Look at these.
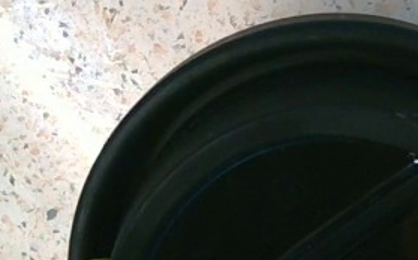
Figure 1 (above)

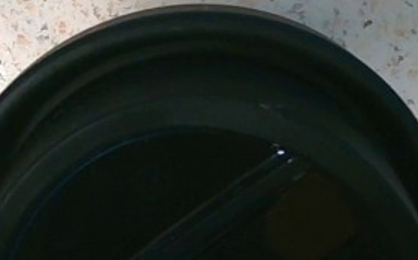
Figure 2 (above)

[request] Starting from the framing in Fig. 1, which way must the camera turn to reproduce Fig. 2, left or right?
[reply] Right
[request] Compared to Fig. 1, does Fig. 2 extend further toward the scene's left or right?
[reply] Right
